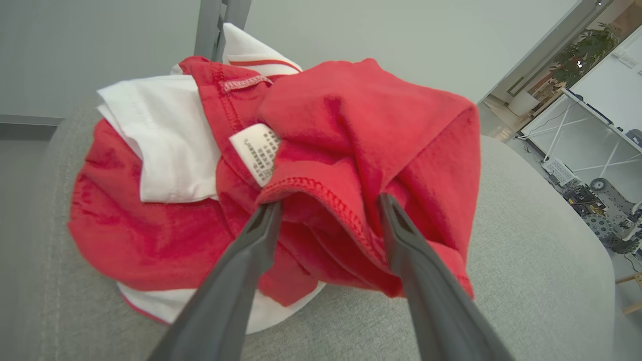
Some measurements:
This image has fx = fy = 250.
what is distance between the potted plant near (577, 60) and point (525, 45)
(in cm) Tell me briefly.
Answer:
Looks like 356.6 cm.
what is distance between point (109, 134) and point (200, 132)
(in cm) Tell me briefly.
Answer:
Looks like 4.5 cm.
what is distance between point (72, 103) and point (103, 265)
(in cm) Tell me briefly.
Answer:
Looks like 53.8 cm.
what is distance between point (185, 110) and point (218, 110)
(in cm) Tell me briefly.
Answer:
Looks like 2.9 cm.
I want the one farther from the camera, the potted plant near (577, 60) or point (200, 132). Tell me briefly.
Answer:
The potted plant near (577, 60) lies farther out.
Determine whether point (103, 265) is positioned at a distance of less than 7 cm from the camera. Return a boolean.
Answer:
false
